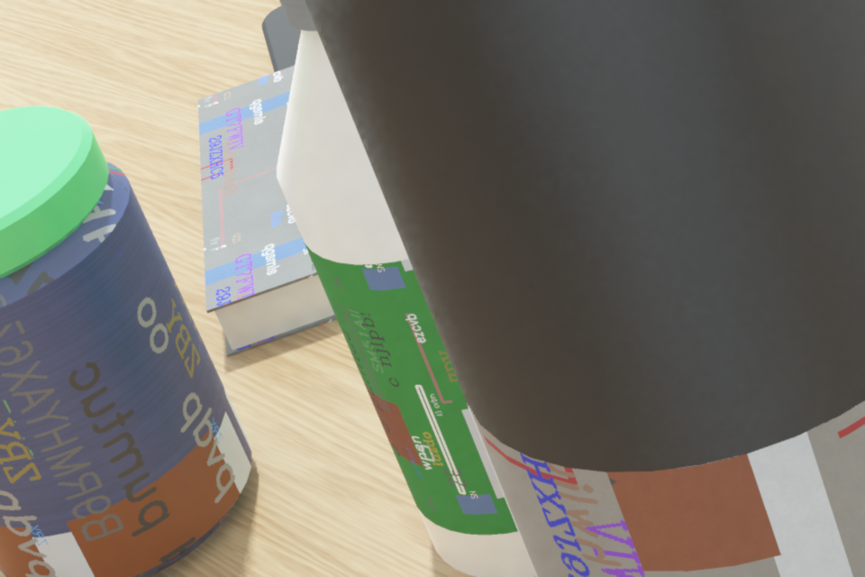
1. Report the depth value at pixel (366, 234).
roughly 583 millimeters
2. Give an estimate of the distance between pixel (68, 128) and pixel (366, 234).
roughly 118 millimeters
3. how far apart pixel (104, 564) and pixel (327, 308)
roughly 127 millimeters
